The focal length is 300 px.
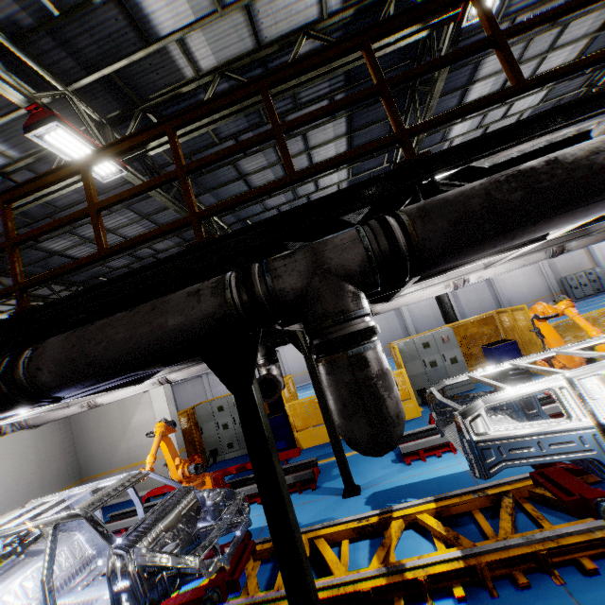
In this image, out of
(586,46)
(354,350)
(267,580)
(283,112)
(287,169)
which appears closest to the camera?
(354,350)

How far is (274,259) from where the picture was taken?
2.16 metres

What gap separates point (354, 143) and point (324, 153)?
3.60 feet

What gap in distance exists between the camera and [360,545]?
14.7ft

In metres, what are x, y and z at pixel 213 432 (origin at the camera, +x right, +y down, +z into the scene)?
(-3.41, 4.97, 11.56)

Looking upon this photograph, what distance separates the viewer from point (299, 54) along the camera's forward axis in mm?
6703

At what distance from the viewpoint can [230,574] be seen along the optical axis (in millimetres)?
4184

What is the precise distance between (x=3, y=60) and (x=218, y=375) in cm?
694

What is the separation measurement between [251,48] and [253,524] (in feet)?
31.9

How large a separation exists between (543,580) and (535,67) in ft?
43.1

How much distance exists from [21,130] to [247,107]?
15.9ft

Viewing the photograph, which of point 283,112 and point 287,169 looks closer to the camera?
point 287,169

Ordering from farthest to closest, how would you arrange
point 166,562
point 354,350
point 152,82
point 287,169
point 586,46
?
point 586,46
point 152,82
point 166,562
point 287,169
point 354,350

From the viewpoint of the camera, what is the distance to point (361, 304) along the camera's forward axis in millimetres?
2055

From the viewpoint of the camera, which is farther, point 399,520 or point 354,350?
point 399,520

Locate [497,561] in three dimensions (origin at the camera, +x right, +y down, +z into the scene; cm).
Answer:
(219, 290, 339)

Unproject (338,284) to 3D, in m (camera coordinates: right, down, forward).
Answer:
(0.24, -0.12, 2.01)

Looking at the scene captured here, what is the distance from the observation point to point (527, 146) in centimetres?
247

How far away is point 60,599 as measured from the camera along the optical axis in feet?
15.5

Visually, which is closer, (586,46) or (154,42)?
(154,42)

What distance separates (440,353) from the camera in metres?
10.5

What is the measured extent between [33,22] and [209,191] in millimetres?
5737

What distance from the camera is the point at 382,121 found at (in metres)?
9.68
